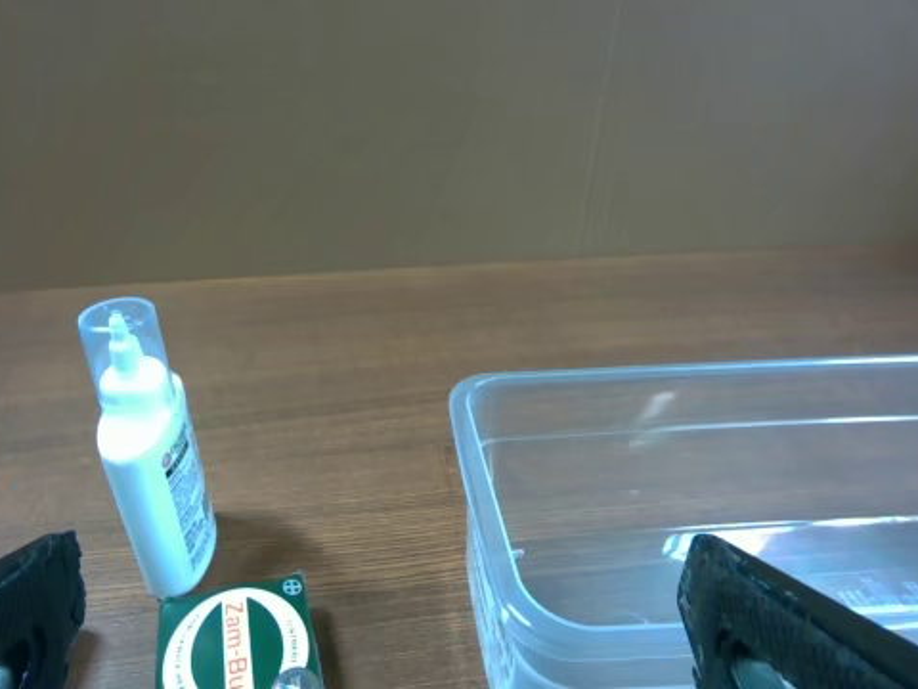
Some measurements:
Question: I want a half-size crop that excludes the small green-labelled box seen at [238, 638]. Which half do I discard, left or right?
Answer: Left

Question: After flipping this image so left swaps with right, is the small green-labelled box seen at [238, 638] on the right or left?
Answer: Right

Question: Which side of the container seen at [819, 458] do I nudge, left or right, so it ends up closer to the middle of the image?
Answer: Right

